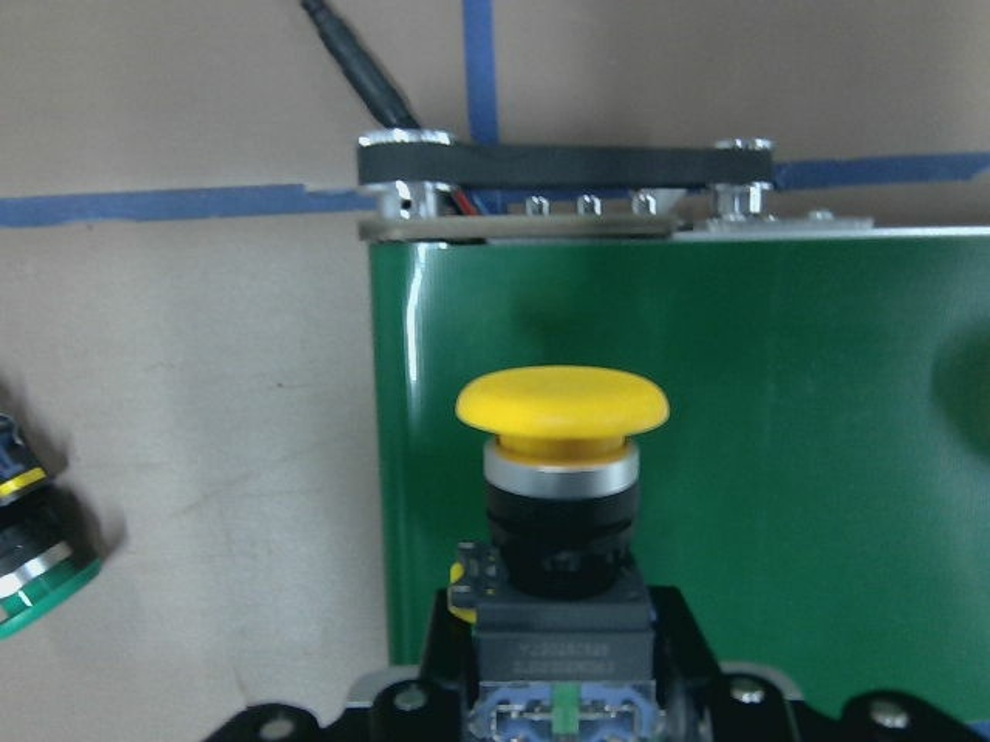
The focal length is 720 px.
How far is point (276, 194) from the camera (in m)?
0.24
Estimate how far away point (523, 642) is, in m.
0.13
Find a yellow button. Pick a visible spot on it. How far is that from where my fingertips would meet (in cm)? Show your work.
Where the fingertips would meet: pixel (554, 630), depth ≈ 16.0 cm
Yellow button: pixel (573, 413), depth ≈ 13.3 cm
Ahead = object depth - fingertip depth = 13.3 - 16.0 = -2.7 cm
Right of the fingertips ≈ 0.1 cm
Down from the fingertips ≈ -5.0 cm
Straight-line distance = √(ahead² + right² + down²) = √((-2.7)² + 0.1² + (-5.0)²) = 5.7 cm
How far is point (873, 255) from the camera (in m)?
0.19
